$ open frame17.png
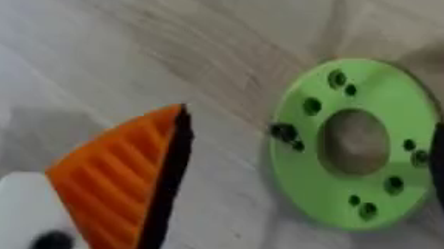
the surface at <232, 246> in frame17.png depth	32.9 cm
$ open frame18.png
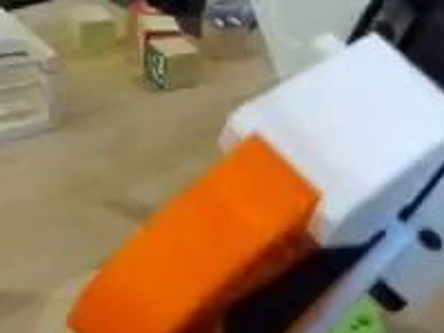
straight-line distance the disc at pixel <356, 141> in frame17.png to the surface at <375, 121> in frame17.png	1.5 cm
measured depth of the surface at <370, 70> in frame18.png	18.5 cm
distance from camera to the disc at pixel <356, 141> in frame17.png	29.5 cm
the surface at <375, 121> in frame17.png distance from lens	29.0 cm
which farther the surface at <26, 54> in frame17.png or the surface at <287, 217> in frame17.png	the surface at <26, 54> in frame17.png
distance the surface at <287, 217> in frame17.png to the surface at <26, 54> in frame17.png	19.3 cm
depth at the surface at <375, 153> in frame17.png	29.1 cm
